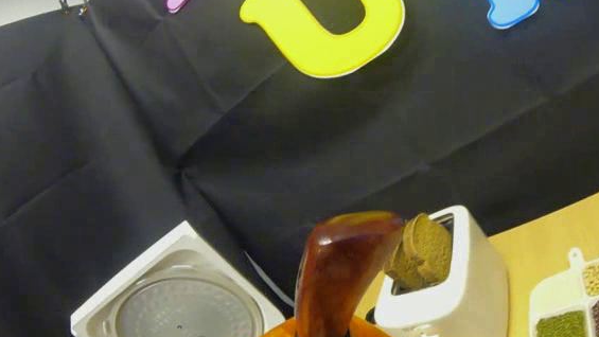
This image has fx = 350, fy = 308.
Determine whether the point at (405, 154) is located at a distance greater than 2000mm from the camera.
Nope.
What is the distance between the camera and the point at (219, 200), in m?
1.033
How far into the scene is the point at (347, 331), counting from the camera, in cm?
11.0
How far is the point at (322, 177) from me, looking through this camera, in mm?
849
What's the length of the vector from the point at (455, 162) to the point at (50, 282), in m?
1.177
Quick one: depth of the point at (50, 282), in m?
0.782
